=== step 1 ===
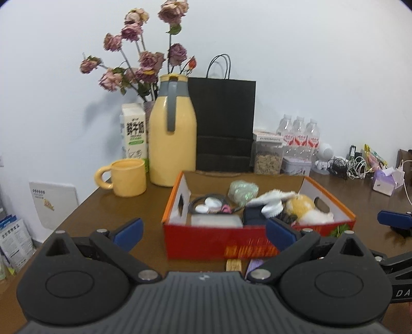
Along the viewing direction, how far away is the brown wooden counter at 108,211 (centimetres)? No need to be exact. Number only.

39

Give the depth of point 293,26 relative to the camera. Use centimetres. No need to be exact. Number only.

58

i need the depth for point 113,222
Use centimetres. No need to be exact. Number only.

35

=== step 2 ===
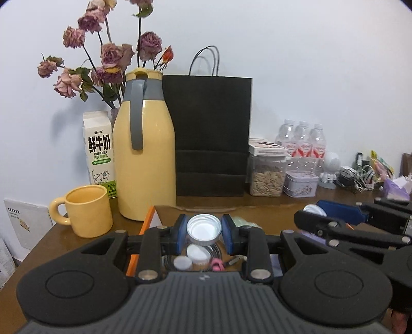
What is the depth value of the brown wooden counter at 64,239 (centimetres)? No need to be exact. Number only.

29

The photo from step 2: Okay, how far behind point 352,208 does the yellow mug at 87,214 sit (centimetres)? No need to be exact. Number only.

16

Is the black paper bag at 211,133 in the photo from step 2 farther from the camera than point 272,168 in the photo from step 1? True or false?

false

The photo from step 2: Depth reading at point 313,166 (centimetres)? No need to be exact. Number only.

60

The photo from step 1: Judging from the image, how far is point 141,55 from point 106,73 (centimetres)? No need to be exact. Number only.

11

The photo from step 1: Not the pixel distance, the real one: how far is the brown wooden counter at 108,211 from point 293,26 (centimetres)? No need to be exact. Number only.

95

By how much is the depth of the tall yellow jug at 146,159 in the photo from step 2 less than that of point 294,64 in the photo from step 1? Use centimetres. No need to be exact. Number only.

29

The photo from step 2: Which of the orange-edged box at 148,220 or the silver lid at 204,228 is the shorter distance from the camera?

silver lid

